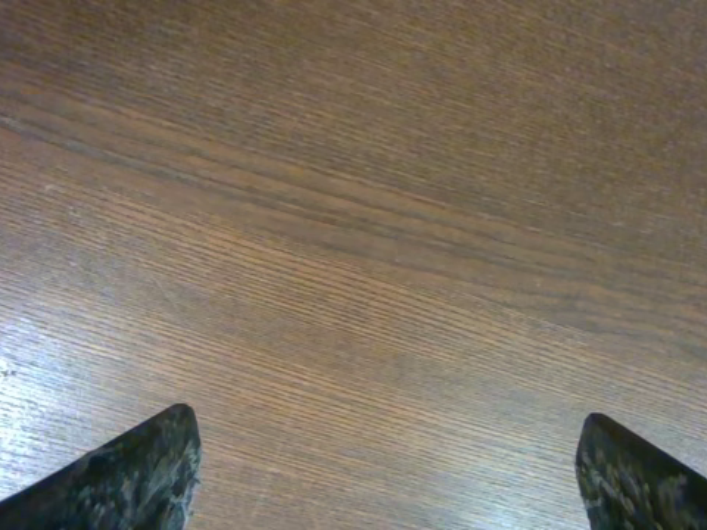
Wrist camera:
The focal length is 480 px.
Query: In this picture, how far from the camera is pixel (626,102), in mm?
Result: 192
Query: Which is nearest the camera out of pixel (220,186) and pixel (156,437)?
Result: pixel (156,437)
Query: Check whether the distance from the camera to pixel (607,246) is below 500 millimeters. Answer yes or no.
Result: Yes.
Query: From where this photo was taken, how far away is pixel (156,284), in mm?
Result: 206
Query: Straight-line distance, pixel (156,284) to pixel (220,186), in mm?
Result: 49
Query: From pixel (626,102), how far is pixel (87,243), in mm?
Result: 232
